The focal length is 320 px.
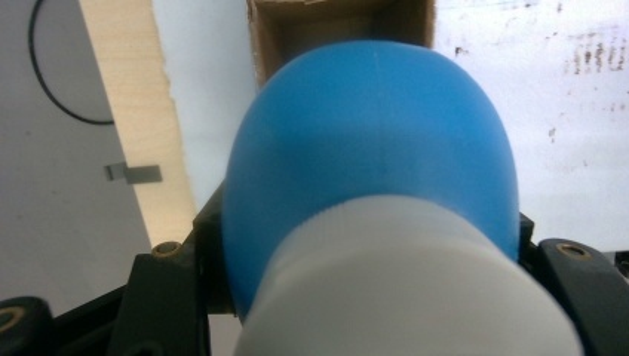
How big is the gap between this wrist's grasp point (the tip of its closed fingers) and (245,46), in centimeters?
27.7

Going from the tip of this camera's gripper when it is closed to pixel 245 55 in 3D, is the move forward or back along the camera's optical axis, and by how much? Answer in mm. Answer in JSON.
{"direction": "forward", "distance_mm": 224}

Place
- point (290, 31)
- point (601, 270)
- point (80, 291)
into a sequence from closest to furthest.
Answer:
point (601, 270) < point (290, 31) < point (80, 291)

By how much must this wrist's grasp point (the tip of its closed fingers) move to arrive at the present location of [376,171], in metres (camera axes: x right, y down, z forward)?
(0.005, -0.009, -0.038)

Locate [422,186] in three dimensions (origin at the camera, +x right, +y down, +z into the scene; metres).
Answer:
(0.025, 0.002, 0.076)

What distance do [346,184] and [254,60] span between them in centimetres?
13.0

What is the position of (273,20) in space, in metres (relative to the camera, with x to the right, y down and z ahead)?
(-0.031, -0.121, 0.244)

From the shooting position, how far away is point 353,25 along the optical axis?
1.050 feet

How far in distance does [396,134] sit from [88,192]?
1.288m

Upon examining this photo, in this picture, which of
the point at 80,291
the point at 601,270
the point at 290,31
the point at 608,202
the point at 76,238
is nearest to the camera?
the point at 601,270

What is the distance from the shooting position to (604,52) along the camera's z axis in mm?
330

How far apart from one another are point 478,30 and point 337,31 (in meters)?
0.143

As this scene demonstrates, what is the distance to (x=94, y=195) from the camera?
109.3 centimetres

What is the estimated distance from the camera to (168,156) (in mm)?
385

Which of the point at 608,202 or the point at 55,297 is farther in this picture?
the point at 55,297

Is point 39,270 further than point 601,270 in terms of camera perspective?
Yes

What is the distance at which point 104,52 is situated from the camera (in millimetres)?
349

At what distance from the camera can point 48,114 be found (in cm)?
100.5

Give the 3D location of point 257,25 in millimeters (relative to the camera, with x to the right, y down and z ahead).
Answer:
(-31, -84, 176)

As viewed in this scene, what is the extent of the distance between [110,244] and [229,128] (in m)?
1.068

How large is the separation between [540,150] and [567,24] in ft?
0.428

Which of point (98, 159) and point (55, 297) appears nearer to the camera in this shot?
point (98, 159)

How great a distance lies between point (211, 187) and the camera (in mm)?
384

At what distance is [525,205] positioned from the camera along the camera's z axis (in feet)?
1.269

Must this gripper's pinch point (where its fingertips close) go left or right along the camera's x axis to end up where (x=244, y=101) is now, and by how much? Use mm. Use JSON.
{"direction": "left", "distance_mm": 87}

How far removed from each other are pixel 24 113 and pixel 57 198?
11.39 inches

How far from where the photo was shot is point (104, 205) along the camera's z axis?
3.627ft
